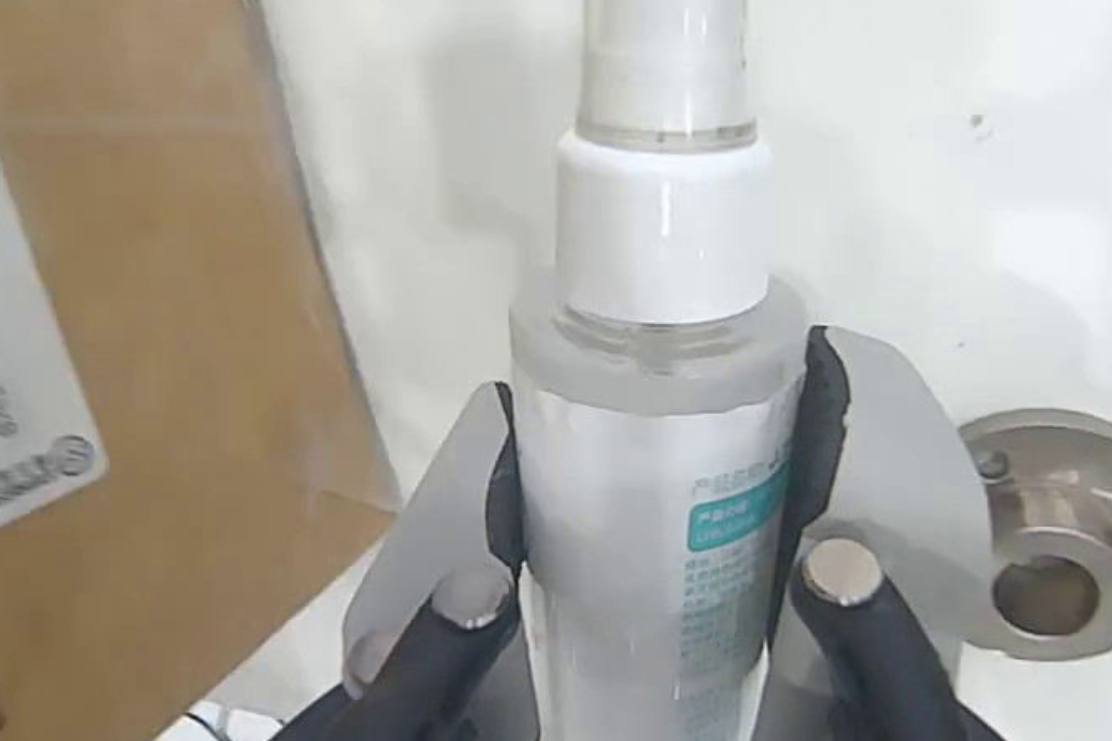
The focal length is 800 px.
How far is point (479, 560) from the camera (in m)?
0.093
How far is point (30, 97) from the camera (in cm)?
13.3
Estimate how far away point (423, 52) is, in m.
0.165
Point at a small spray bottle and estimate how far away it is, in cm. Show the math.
Position in the image: (654, 351)
Endpoints: (512, 351), (802, 351)
Size in the image = 802 - 512 = 290 px
Real size ≈ 3.5 cm
Depth = focal length · real size / size in the image = 800 · 3.5 / 290 = 9.7 cm
